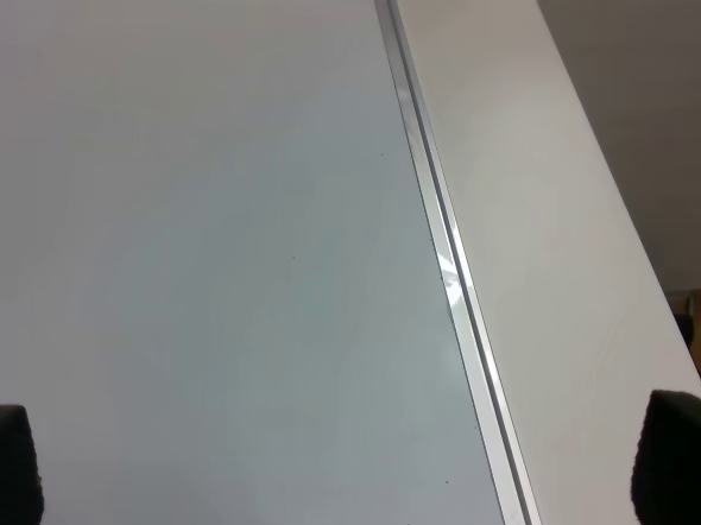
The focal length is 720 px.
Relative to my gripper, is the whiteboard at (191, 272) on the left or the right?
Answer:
left
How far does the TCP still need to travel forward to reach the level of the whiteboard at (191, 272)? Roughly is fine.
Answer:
around 12 in
